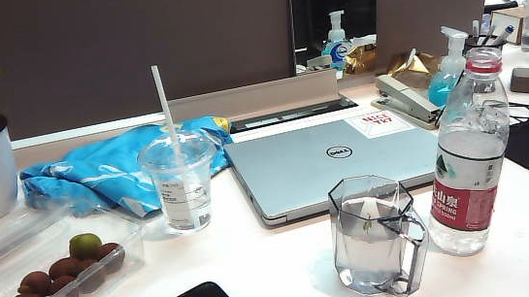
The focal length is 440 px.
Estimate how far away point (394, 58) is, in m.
1.009
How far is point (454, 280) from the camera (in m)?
0.468
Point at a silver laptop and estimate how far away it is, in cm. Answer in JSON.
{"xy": [286, 171], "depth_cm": 65.0}
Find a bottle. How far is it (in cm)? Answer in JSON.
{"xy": [474, 122], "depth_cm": 43.0}
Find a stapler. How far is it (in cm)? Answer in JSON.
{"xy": [399, 98], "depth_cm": 84.0}
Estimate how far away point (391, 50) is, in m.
1.024
